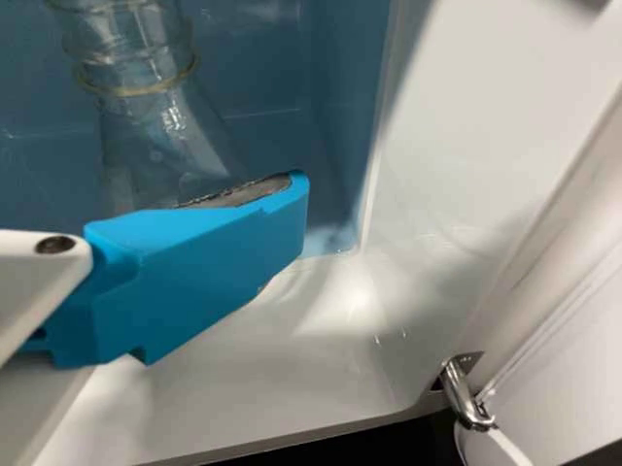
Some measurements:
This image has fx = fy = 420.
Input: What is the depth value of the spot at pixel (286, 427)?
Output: About 17.5 cm from the camera.
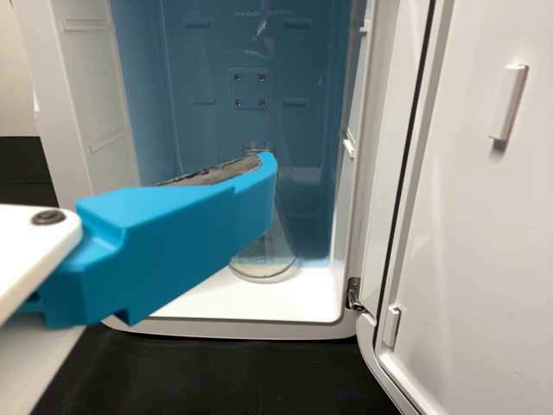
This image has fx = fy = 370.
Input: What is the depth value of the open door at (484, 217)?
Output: About 20.6 cm from the camera.
